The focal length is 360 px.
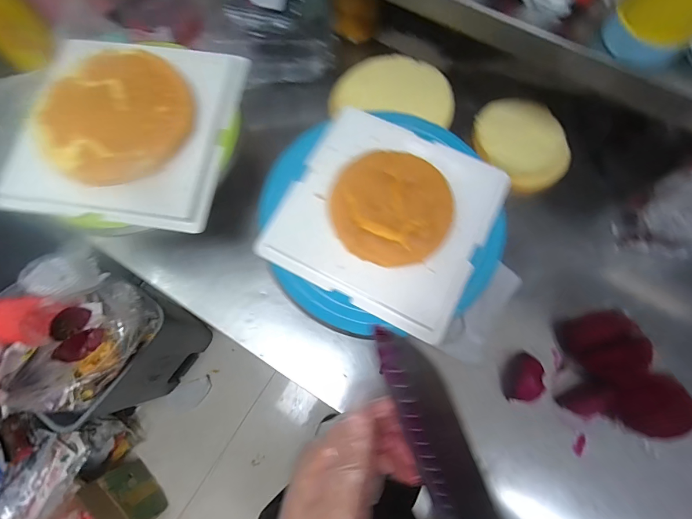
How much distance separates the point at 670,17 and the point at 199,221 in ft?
1.805

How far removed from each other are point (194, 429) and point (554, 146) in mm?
1330

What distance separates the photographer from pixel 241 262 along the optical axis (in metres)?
0.560

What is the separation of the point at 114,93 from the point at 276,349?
41.2 cm

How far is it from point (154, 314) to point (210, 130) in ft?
2.009

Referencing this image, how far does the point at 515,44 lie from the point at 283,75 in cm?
37.8

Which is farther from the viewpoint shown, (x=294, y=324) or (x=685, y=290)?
(x=685, y=290)

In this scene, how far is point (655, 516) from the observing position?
487mm

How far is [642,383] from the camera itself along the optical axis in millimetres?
481

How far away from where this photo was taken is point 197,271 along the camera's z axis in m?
0.562

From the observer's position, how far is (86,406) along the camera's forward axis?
32.01 inches

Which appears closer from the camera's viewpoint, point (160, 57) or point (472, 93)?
point (160, 57)

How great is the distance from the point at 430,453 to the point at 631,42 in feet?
1.566

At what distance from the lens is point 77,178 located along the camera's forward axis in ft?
1.376

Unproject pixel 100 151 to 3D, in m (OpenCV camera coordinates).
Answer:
(-0.300, -0.132, 0.422)

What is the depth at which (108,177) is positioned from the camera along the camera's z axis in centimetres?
42.1

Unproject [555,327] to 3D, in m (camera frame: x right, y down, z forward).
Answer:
(0.317, 0.104, 0.557)

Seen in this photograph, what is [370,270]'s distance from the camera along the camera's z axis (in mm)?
404

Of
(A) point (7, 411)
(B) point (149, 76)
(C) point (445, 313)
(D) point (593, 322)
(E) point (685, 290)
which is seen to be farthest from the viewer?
(A) point (7, 411)

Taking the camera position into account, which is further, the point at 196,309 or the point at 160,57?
the point at 196,309

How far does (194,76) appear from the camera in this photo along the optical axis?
46.8cm

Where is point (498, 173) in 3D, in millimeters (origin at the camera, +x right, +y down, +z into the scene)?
(190, -108, 452)

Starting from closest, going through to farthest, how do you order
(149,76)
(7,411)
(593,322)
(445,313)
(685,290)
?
(445,313) → (149,76) → (593,322) → (685,290) → (7,411)
